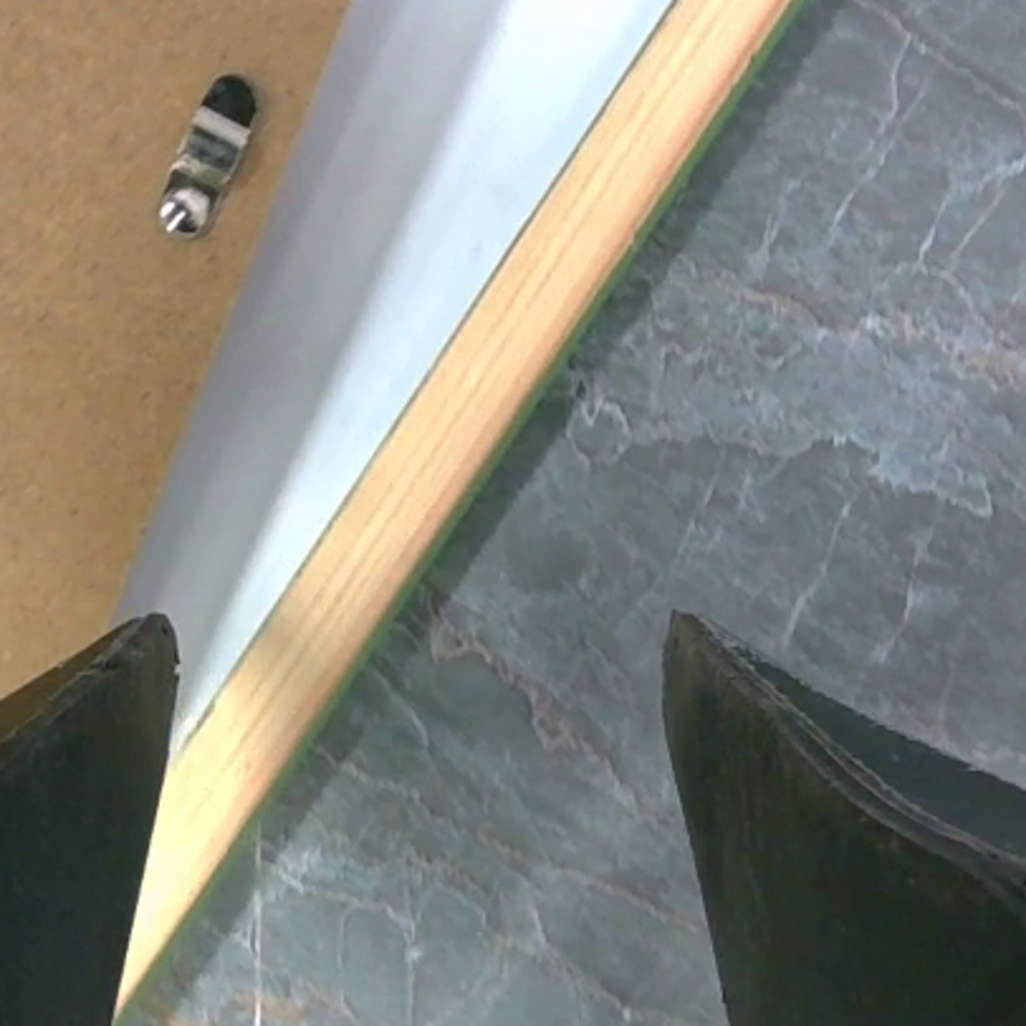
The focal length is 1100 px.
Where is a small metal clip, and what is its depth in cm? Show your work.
Position in the image: (211, 155)
Endpoints: (172, 236), (244, 80)
Size in the image = sqrt((244 - 172)^2 + (236 - 80)^2) = 172 px
Physical size: about 2.8 cm
Distance from the camera = focal length * physical size / size in the image = 1100 * 2.8 / 172 = 17.9 cm
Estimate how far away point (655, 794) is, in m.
0.183
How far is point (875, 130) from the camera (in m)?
0.184
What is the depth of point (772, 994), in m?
0.102
